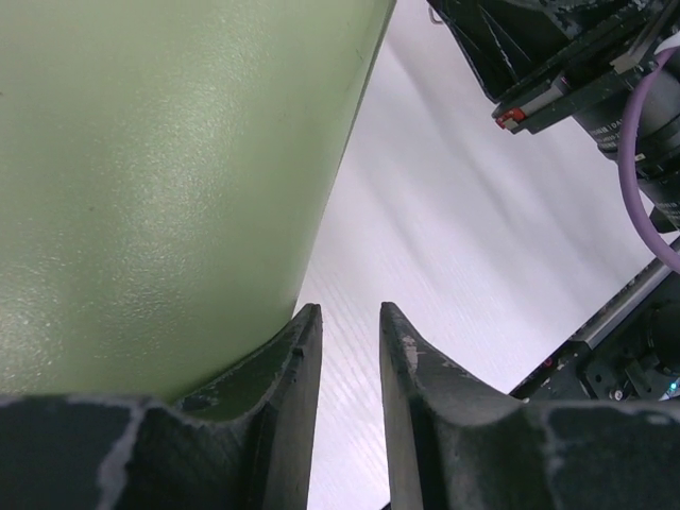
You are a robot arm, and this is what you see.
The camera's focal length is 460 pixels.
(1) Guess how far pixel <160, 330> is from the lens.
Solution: about 10.1 centimeters
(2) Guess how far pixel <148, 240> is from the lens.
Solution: about 10.0 centimeters
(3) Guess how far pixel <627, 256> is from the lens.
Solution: about 42.0 centimeters
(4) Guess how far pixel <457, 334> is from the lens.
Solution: about 35.2 centimeters
